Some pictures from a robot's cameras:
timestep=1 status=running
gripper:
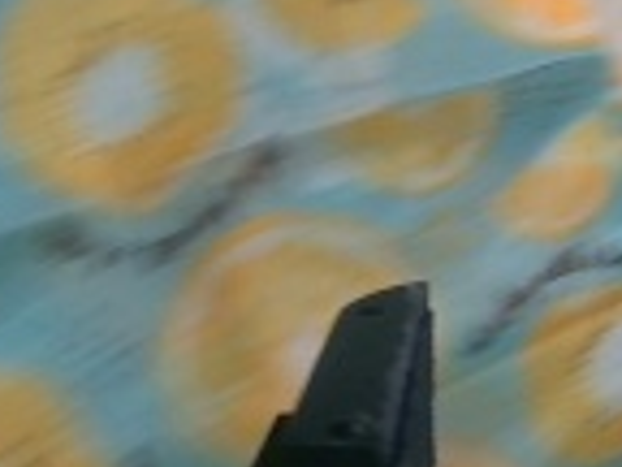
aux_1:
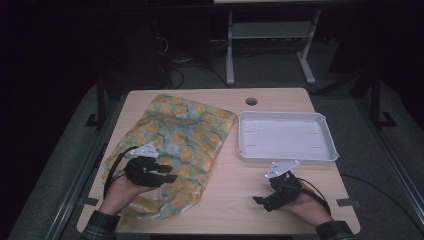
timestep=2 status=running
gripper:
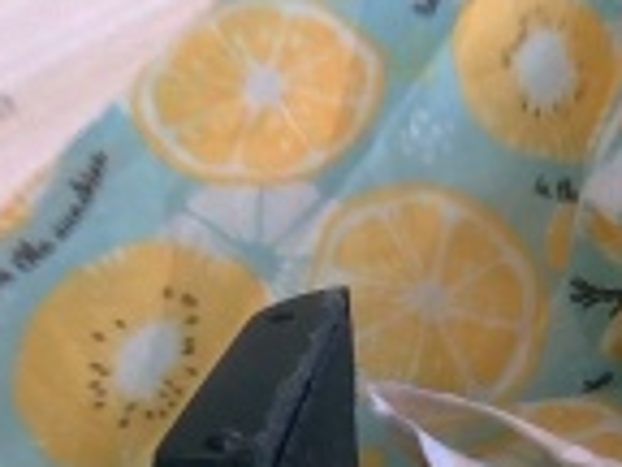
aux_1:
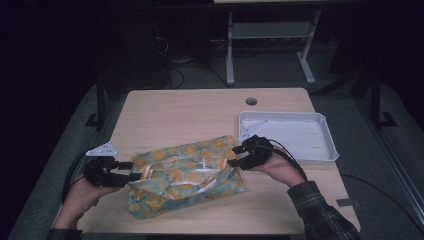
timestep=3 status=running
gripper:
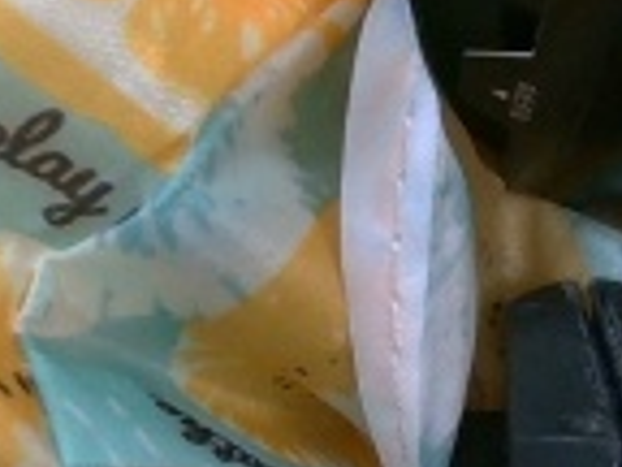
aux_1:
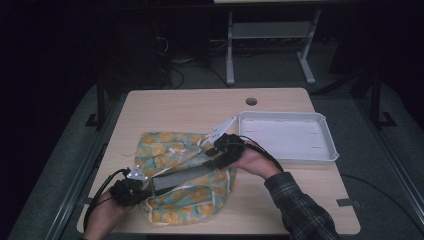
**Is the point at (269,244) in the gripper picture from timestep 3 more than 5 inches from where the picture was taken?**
no

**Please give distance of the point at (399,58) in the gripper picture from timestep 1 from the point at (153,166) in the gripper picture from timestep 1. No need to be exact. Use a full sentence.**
The segment joining the point at (399,58) in the gripper picture from timestep 1 and the point at (153,166) in the gripper picture from timestep 1 has a length of 2 inches.

